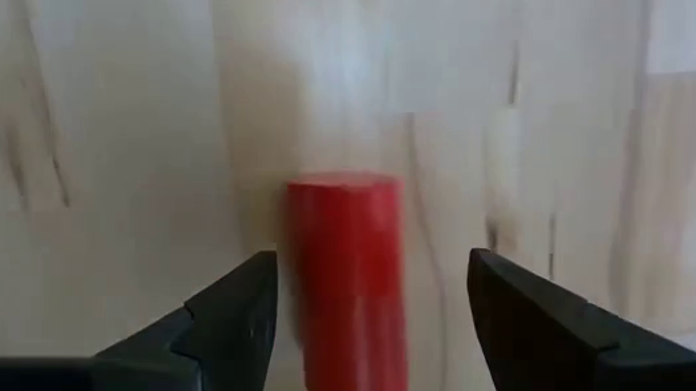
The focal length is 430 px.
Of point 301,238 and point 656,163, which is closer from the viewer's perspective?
point 301,238

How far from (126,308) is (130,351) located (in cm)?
6.9

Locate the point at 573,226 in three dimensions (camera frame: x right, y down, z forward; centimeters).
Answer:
(7.4, 1.0, 14.5)

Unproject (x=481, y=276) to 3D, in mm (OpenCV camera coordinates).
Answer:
(29, 18, 95)

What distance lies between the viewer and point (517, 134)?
0.14 metres

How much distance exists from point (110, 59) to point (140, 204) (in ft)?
0.13

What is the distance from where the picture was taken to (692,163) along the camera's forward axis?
0.15 metres

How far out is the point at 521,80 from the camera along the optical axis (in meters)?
0.13

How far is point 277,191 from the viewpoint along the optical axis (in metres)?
0.12

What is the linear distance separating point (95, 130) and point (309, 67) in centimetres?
5.9

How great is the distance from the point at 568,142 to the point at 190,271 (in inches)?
4.79

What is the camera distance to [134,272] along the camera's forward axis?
11.9 centimetres

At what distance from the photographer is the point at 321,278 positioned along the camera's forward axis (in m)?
0.11

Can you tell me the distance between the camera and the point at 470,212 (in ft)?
0.45

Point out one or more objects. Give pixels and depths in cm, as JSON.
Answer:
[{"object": "red block", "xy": [346, 287], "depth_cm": 11.1}]

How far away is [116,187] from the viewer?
0.11 m

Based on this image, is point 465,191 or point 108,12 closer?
point 108,12

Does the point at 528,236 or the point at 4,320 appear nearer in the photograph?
the point at 4,320
